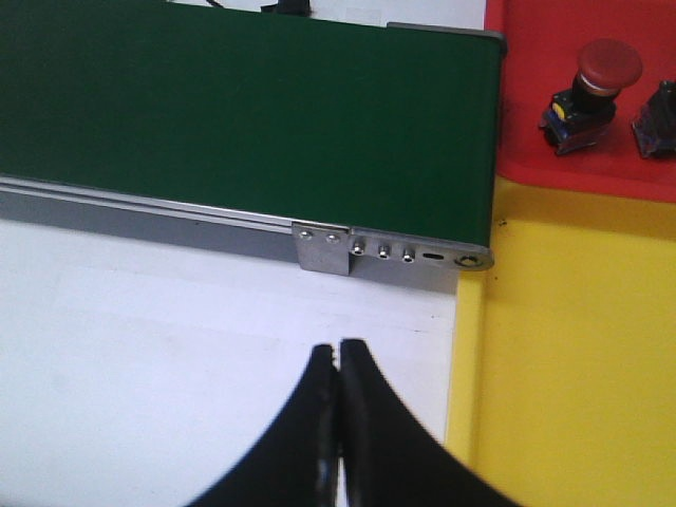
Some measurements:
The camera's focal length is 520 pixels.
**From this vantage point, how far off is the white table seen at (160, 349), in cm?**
33.3

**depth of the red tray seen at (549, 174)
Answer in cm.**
33.6

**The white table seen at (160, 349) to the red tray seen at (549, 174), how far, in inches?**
10.8

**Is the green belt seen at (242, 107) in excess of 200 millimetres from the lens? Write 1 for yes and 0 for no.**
1

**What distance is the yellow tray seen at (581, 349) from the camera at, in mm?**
321

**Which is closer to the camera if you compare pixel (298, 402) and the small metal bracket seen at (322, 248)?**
pixel (298, 402)

